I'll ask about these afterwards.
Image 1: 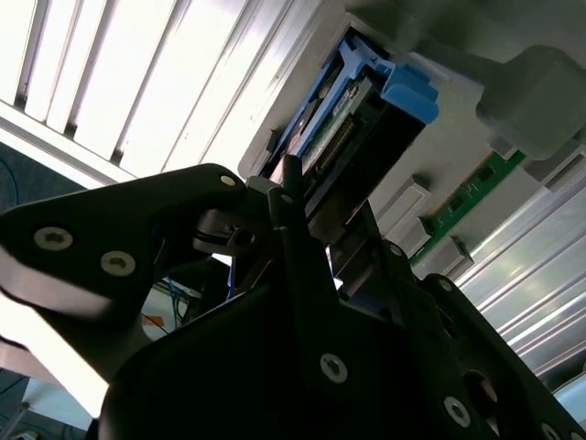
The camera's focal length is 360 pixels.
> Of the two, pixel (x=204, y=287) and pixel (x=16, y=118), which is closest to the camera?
Pixel (x=16, y=118)
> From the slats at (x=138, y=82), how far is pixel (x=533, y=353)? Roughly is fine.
18 in
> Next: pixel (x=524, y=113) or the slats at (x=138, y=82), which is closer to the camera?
Pixel (x=524, y=113)
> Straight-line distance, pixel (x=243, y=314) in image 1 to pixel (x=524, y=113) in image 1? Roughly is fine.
4 in
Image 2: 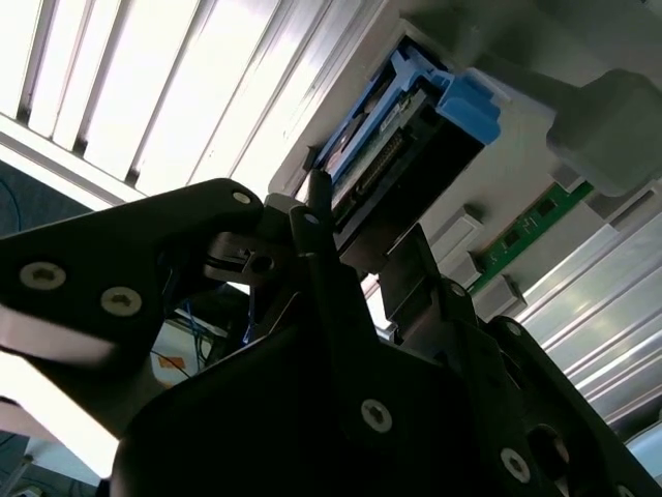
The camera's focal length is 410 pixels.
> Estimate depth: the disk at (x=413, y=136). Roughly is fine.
4 in
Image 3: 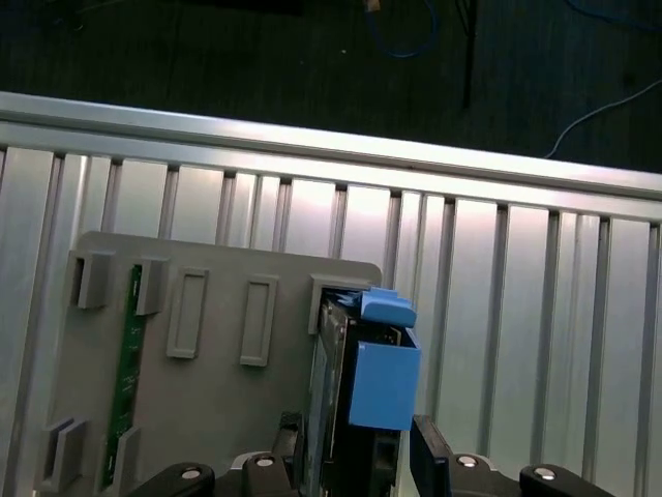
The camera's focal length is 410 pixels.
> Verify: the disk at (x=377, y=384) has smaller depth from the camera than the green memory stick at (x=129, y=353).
Yes
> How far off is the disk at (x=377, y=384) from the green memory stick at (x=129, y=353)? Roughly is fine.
7 in
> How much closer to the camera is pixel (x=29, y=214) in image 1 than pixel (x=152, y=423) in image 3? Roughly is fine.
8 in
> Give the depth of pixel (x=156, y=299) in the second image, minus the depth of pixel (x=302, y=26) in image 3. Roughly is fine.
-41 in
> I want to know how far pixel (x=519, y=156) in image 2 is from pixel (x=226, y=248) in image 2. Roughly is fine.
9 in
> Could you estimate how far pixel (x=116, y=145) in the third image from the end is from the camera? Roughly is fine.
12 in
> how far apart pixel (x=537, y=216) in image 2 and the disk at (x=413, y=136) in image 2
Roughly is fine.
7 in
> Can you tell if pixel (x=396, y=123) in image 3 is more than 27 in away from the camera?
Yes
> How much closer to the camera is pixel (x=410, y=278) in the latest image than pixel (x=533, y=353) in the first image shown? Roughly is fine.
3 in
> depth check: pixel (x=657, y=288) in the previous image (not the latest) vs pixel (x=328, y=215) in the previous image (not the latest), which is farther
Pixel (x=657, y=288) in the previous image (not the latest)
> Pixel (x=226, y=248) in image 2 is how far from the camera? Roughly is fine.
4 in
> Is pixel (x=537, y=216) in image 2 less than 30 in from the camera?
Yes
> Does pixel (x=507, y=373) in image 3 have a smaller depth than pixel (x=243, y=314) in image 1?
No
